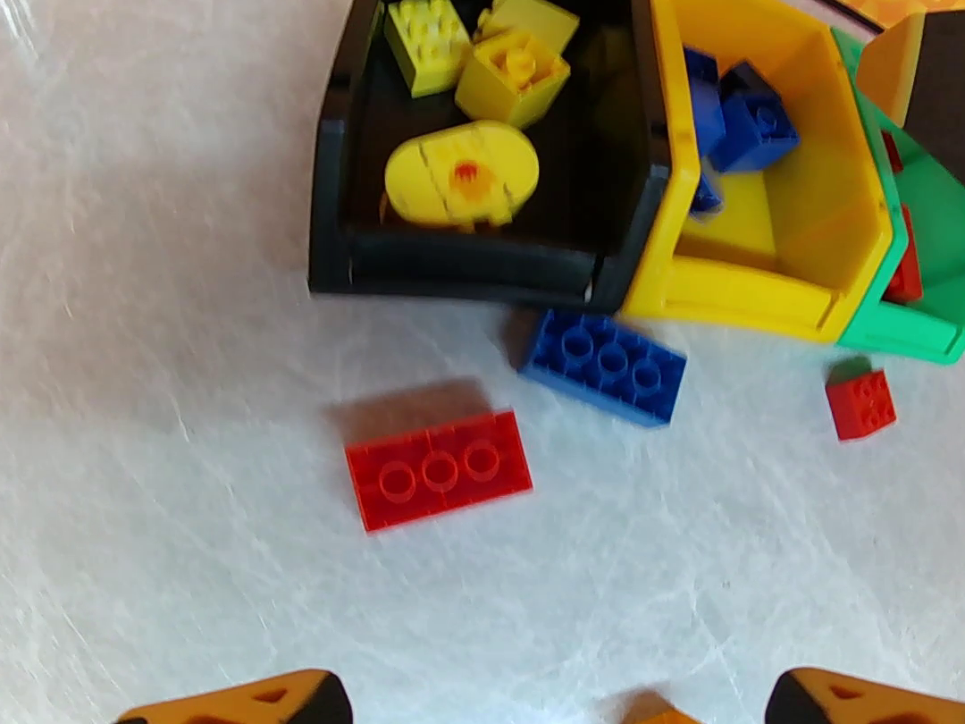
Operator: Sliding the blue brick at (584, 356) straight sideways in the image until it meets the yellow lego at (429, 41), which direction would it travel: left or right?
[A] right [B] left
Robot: B
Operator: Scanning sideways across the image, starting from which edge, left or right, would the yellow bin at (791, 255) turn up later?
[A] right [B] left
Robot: B
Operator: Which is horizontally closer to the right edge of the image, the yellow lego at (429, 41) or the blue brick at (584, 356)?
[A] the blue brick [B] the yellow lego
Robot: A
